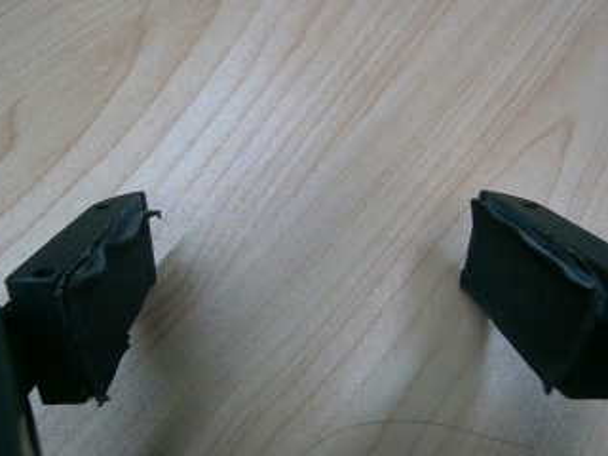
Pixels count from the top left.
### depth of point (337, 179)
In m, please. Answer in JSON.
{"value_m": 0.115}

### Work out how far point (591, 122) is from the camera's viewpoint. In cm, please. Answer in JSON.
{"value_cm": 12.8}

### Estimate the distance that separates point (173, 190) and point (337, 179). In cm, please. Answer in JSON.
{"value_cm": 4.5}

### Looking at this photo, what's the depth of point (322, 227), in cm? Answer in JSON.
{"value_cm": 11.0}

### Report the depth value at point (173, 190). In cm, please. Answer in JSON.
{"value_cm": 11.2}

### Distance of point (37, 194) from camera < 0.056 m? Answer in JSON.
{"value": false}

